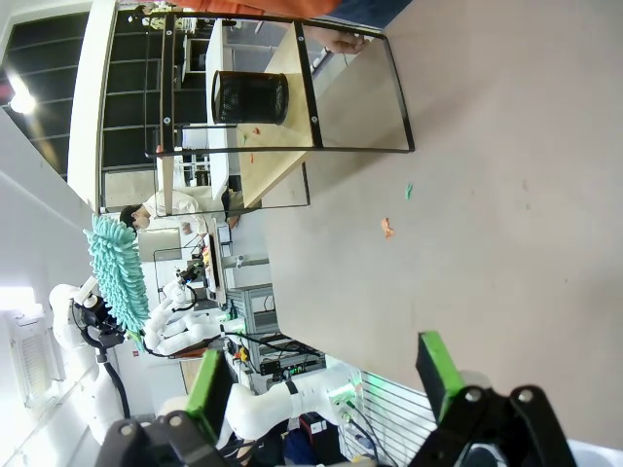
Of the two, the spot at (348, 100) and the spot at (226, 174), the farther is the spot at (226, 174).
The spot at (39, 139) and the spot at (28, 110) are sixty-two centimetres apart.
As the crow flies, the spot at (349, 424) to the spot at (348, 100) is ninety centimetres.
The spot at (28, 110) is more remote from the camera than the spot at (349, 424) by three hundred twenty-three centimetres.
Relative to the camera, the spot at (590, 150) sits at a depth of twenty-five centimetres.
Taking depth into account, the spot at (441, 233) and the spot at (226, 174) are one hundred seventy-four centimetres apart.
